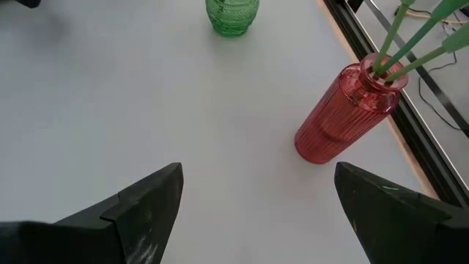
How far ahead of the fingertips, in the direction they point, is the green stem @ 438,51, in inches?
1.8in or so.

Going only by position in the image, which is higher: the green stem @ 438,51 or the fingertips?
In the image, the green stem @ 438,51 appears higher than the fingertips.

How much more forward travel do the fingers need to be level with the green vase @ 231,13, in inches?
Close to 10.1in.

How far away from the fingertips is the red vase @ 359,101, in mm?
Approximately 120mm.

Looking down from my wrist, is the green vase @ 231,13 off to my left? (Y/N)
Y

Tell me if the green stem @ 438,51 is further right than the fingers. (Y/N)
Y

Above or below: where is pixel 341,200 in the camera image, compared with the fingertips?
In the camera image, pixel 341,200 is below the fingertips.

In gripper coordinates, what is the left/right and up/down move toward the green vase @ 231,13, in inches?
It's 0.7in to the left and 3.7in up in the gripper's frame.

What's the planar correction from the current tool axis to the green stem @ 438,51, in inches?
Aligning the claw with the green stem @ 438,51 in the end effector's frame takes 4.1in to the right and 2.0in up.

